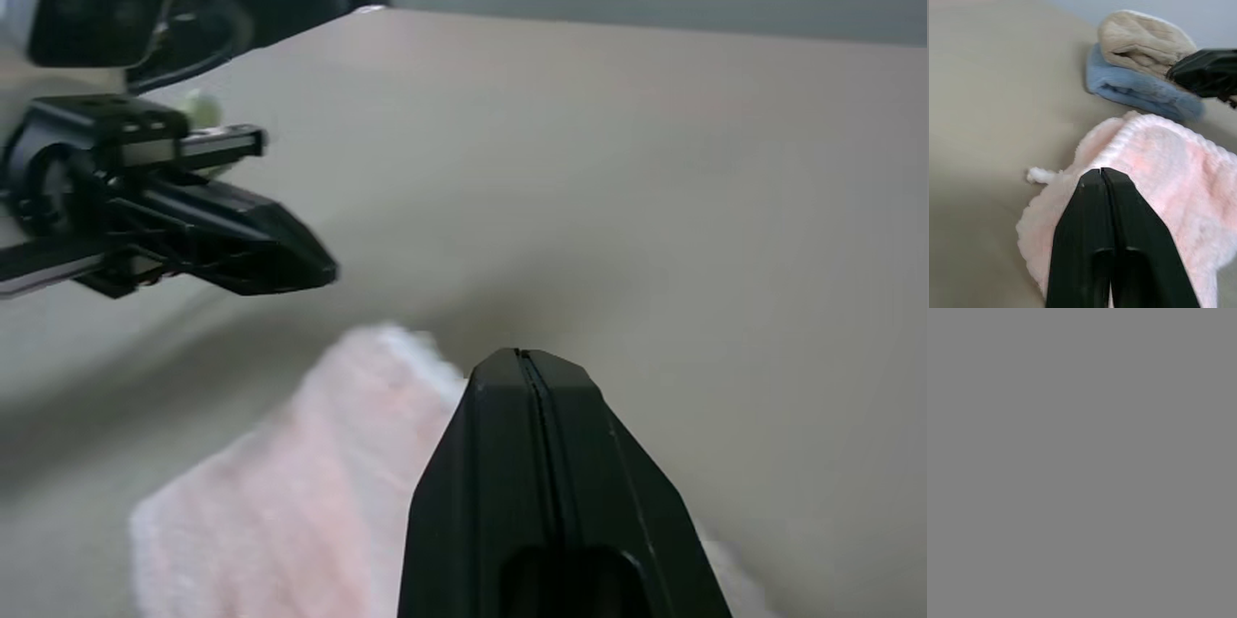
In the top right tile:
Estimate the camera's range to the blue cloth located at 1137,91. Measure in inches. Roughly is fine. The depth is 12 inches.
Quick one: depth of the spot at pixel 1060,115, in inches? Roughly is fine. I'd estimate 10 inches.
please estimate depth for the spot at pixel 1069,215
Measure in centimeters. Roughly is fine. Looks like 7 centimeters.
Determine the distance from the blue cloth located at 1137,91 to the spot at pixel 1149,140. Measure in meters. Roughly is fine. roughly 0.17 meters
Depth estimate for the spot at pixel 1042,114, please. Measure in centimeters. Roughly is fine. 25 centimeters or so.
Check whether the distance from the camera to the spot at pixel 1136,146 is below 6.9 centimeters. no
